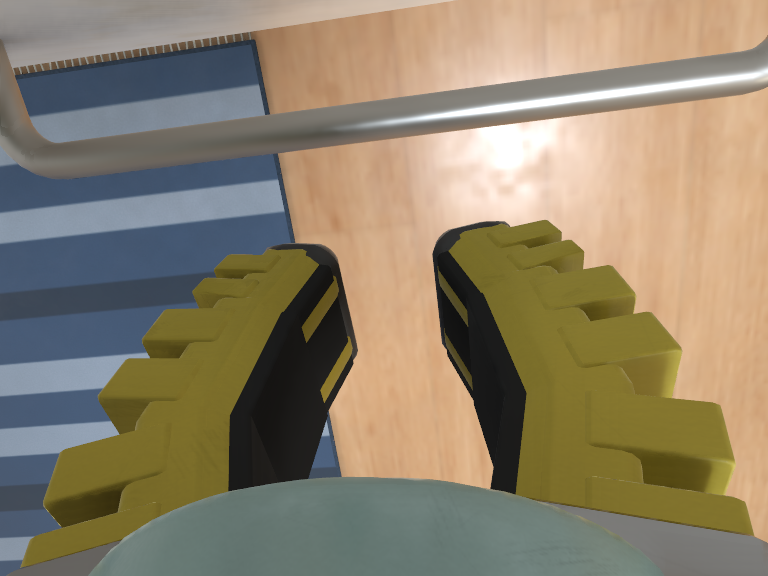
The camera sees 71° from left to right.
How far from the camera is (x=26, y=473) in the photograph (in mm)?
1026

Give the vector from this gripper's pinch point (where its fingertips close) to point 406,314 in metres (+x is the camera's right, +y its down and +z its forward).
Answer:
(0.034, 0.035, 0.735)

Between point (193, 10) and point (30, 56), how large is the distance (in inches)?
3.47

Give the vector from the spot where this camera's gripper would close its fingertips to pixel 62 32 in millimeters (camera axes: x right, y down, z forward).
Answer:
(-87, -75, 25)

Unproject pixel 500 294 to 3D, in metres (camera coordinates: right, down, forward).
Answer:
(0.020, 0.001, 0.093)

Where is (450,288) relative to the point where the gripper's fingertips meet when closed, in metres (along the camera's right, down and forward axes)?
(0.011, -0.007, -0.011)

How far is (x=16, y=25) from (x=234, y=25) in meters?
0.07

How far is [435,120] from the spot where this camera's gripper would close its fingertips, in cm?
5.3

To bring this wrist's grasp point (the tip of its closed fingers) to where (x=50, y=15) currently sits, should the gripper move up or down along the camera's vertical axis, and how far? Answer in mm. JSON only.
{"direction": "up", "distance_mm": 66}

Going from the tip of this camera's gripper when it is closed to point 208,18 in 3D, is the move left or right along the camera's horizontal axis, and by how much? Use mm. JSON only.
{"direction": "left", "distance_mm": 52}

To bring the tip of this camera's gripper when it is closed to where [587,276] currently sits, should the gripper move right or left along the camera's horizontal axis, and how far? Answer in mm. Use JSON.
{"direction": "right", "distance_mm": 33}

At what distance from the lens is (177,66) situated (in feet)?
2.40

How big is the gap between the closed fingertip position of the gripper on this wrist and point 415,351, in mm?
766

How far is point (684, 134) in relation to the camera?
0.72 m

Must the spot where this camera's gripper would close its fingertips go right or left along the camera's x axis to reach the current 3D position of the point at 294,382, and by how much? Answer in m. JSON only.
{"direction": "left", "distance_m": 0.018}

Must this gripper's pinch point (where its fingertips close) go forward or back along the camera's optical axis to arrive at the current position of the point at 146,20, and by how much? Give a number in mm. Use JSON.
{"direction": "forward", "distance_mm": 25}

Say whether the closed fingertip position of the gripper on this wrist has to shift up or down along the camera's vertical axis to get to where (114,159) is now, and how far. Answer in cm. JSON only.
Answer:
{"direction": "up", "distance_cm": 4.1}

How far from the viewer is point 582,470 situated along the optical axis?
0.205 feet

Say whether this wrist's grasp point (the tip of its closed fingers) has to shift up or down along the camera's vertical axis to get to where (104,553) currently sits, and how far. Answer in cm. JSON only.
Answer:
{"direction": "down", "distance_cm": 2.2}
